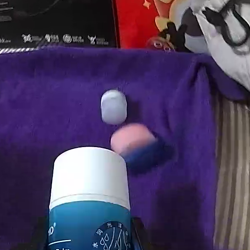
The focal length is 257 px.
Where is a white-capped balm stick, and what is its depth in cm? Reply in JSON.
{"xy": [89, 234], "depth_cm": 9.0}
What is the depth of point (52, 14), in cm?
27.7
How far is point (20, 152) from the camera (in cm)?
22.9
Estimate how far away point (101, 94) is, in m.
0.251
